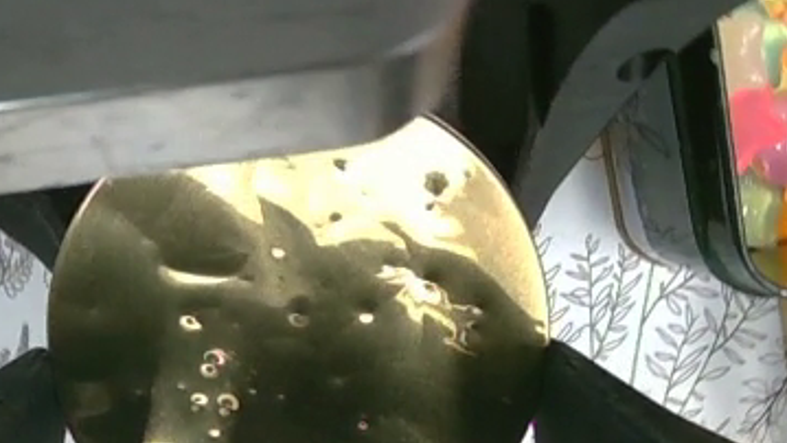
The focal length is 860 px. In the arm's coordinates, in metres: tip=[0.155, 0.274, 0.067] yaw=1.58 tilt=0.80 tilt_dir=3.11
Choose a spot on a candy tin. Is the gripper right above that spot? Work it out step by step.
Candy tin: at (676, 189)
Where the gripper would land: (302, 366)
Offset right in the image ≈ 0.071 m
Offset up in the image ≈ 0.030 m
Image right, in the arm's axes = (cos(yaw), sin(yaw)) = (cos(1.58), sin(1.58)) = (-0.009, 1.000)
Image up, in the arm's axes = (-sin(yaw), cos(yaw)) = (-1.000, -0.009)
Move = offset right × image right + offset up × image up = 0.071 × (-0.009, 1.000) + 0.030 × (-1.000, -0.009) = (-0.031, 0.071) m
New position = tip + move = (0.155, 0.274) + (-0.031, 0.071) = (0.124, 0.345) m
Length of the move = √((-0.031)² + 0.071²) = 0.077 m
Lined up (within 0.02 m)? 0.077 ≥ 0.02, so no
